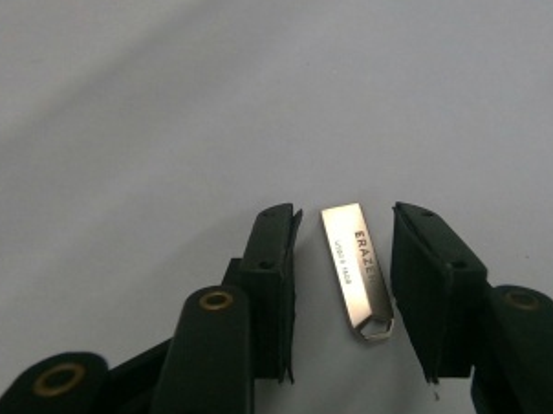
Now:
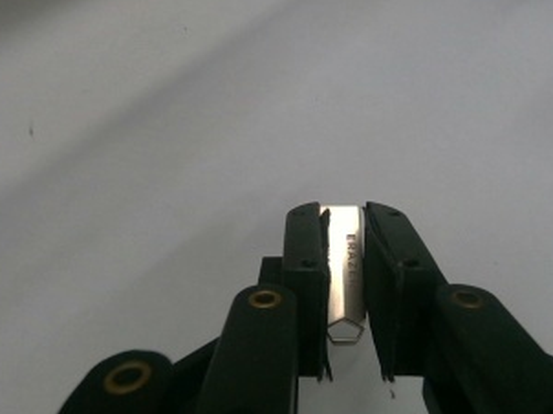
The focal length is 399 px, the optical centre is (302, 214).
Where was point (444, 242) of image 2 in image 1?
[462, 233]
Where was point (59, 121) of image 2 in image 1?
[4, 97]
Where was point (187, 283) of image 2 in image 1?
[150, 287]
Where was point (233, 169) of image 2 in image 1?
[208, 149]
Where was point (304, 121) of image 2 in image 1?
[294, 90]
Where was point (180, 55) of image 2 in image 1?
[148, 17]
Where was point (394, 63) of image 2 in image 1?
[402, 19]
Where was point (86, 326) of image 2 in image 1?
[28, 342]
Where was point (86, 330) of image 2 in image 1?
[28, 347]
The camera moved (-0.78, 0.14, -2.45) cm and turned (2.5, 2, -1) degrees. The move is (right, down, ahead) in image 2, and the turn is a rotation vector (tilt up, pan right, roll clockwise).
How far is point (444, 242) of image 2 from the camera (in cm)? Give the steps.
In image 1: (462, 233)
Lens distortion: small
Without the rotation = (462, 233) rotated by (-2.5, -2, 1) degrees = (446, 253)
Disparity in y = 253 - 242 = 11 px
Pixels from centre = 253 - 214 = 39 px
Depth = (focal length × move down - pixels from centre × move ahead) / disparity = (399 × 0.14 - 39 × (-2.45)) / 11 = (55.86 - (-95.55)) / 11 = 151.41 / 11 = 13.8 cm
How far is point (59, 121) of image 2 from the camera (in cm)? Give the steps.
In image 1: (4, 97)
Lens distortion: small
Without the rotation = (4, 97) rotated by (-2.5, -2, 1) degrees = (-12, 107)
Disparity in x = -12 - 59 = -71 px
Pixels from centre = -12 - 302 = -314 px
Depth = (focal length × move right - pixels from centre × move ahead) / disparity = (399 × (-0.78) - (-314) × (-2.45)) / (-71) = (-311.22 - 769.3) / (-71) = -1080.52 / (-71) = 15.2 cm
